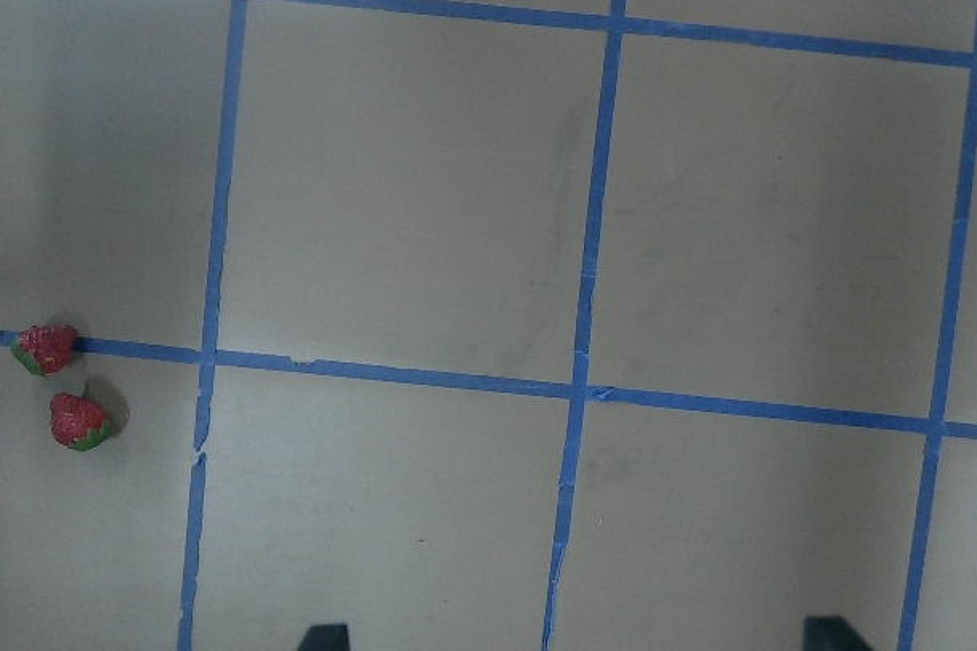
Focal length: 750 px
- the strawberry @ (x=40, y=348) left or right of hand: Left
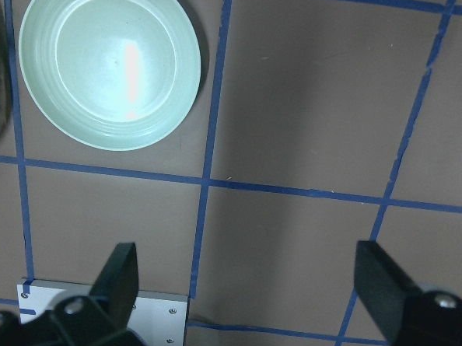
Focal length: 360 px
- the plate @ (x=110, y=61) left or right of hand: Left
